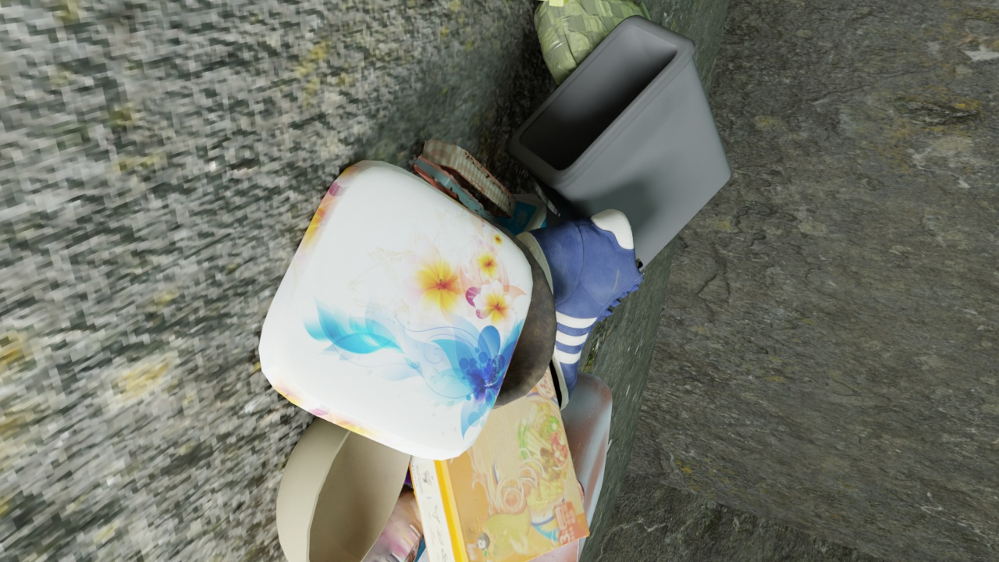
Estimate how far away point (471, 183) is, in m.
0.639
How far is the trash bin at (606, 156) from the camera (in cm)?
77.5
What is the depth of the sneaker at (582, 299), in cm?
74.0
